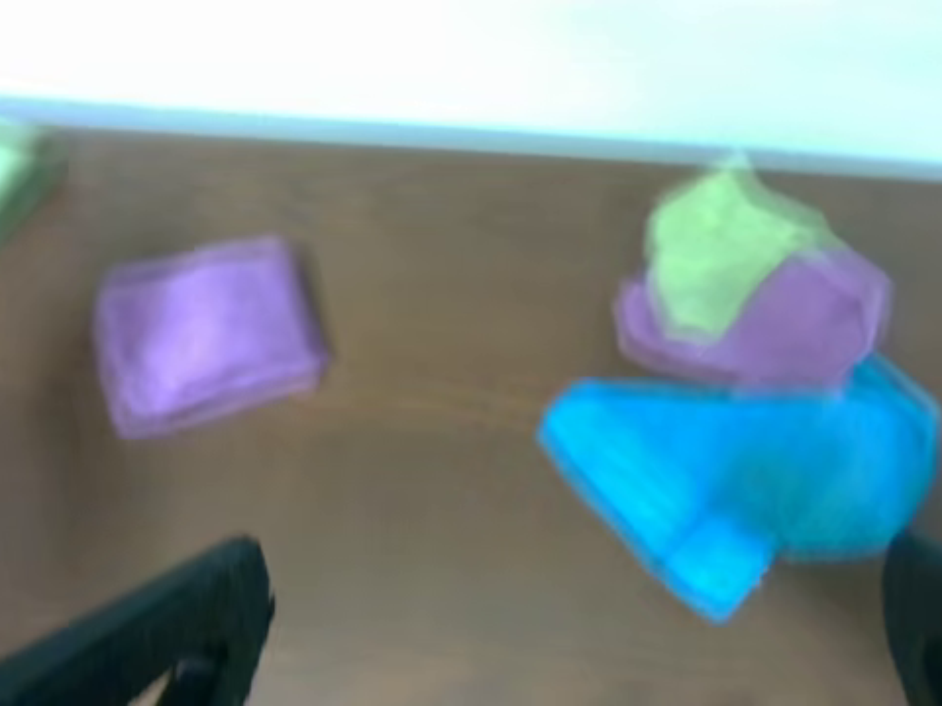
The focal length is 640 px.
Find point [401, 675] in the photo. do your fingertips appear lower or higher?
higher
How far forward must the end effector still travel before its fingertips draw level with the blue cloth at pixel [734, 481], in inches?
12.8in
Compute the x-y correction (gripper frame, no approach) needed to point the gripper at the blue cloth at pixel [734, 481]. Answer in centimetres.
12.5cm to the right and 21.8cm down
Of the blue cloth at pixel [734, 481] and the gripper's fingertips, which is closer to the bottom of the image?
the gripper's fingertips
